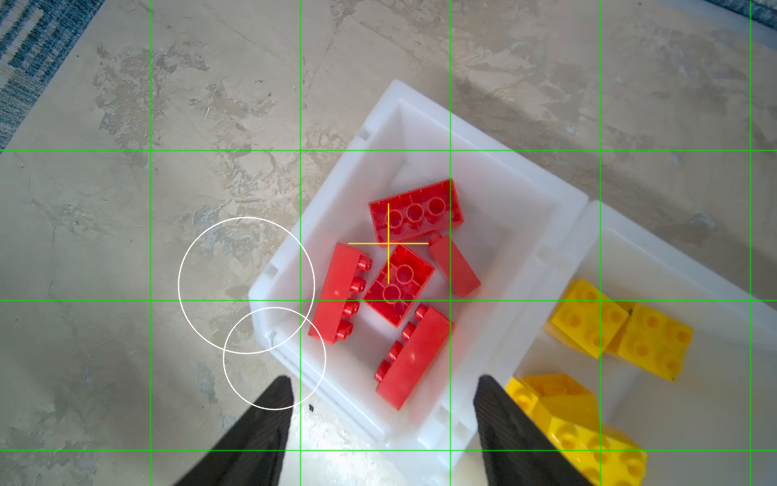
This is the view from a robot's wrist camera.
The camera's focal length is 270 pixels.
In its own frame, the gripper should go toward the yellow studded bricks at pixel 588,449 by 0.108 meters right and 0.069 meters down.
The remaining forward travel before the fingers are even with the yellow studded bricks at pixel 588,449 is 0.018 meters.
